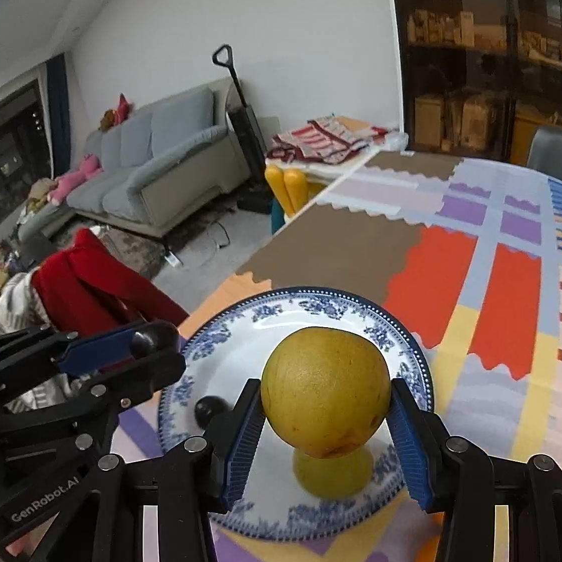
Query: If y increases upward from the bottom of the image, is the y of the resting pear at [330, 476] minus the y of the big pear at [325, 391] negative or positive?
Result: Negative.
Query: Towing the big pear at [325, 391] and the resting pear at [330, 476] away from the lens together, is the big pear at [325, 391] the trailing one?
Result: Yes.
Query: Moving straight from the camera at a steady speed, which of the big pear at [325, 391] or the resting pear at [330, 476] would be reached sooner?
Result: The big pear.
